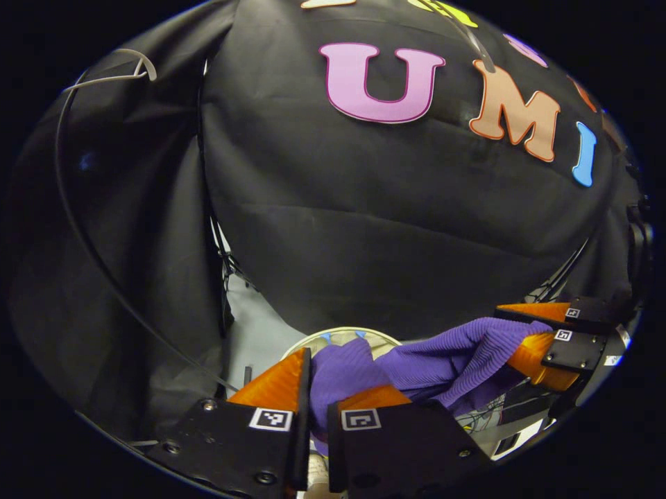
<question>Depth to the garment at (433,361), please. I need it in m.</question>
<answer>0.14</answer>
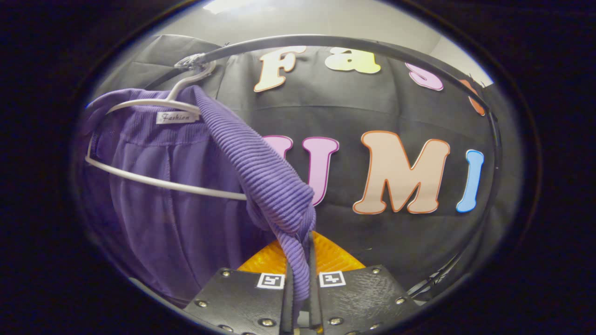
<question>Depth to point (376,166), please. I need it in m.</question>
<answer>0.40</answer>
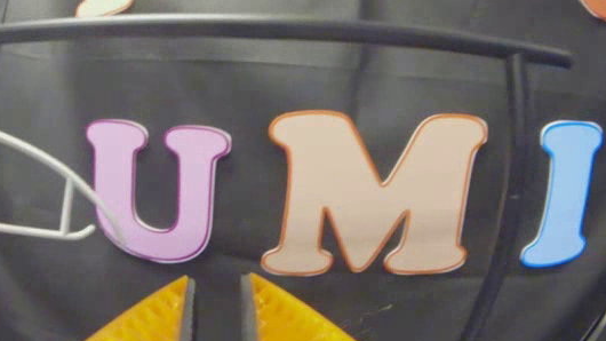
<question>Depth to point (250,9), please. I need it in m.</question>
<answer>0.59</answer>
